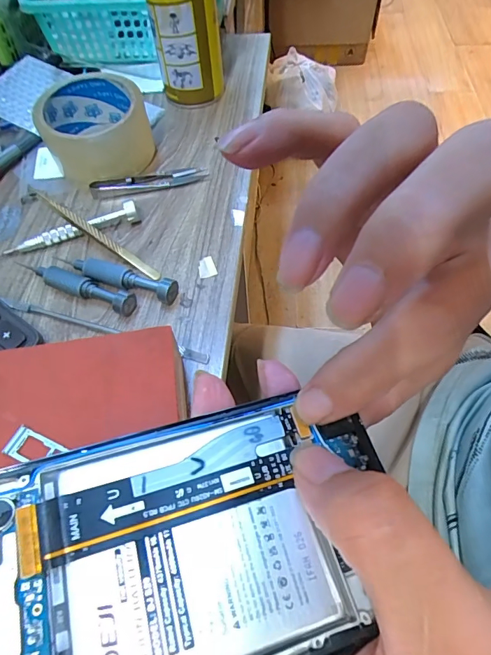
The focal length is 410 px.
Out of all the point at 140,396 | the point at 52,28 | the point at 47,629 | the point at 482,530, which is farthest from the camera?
the point at 52,28

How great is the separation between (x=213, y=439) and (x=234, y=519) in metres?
0.025

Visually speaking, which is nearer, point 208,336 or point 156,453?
point 156,453

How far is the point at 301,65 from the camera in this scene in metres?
1.481

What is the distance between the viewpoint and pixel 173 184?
374 mm

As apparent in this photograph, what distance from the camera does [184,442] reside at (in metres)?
0.134

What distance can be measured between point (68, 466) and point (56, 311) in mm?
205

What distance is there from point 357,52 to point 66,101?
6.132 feet

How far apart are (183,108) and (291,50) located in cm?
138.9

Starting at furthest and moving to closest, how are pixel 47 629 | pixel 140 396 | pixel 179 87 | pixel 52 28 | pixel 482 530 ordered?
pixel 52 28, pixel 179 87, pixel 482 530, pixel 140 396, pixel 47 629

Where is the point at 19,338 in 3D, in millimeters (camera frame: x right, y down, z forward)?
(-153, 7, 281)

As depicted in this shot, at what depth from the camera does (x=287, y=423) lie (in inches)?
5.54

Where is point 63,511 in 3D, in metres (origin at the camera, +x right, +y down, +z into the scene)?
(-0.052, 0.053, 0.118)

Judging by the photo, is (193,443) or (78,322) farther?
(78,322)

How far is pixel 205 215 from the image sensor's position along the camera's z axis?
0.354m

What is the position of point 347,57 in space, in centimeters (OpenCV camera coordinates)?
(44.3, -117.6, 179.6)

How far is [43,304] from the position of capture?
0.311 metres

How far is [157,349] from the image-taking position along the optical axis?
24.2cm

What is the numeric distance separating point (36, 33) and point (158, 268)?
365mm

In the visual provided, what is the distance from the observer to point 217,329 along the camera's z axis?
0.960 feet

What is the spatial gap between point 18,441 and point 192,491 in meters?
0.132

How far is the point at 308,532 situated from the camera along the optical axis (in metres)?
0.124

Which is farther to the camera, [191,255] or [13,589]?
[191,255]
